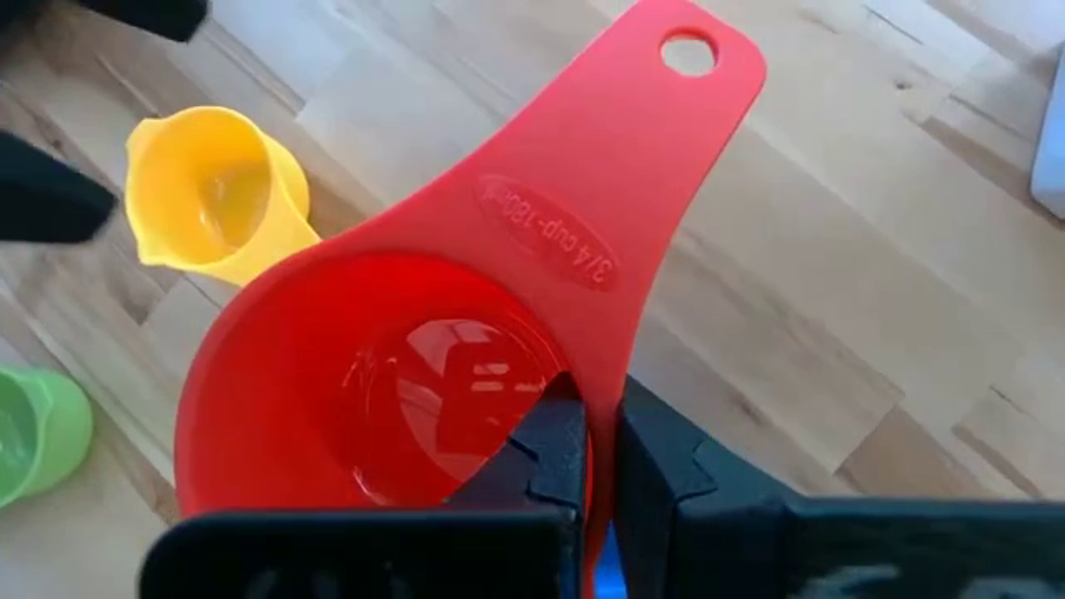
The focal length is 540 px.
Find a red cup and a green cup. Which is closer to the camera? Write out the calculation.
Red cup: pixel (383, 355), depth ≈ 13.0 cm
Green cup: pixel (45, 413), depth ≈ 24.2 cm
Comparison: 13.0 < 24.2
Closer: red cup
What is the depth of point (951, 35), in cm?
22.8
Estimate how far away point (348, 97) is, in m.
0.267
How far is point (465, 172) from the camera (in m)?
0.091
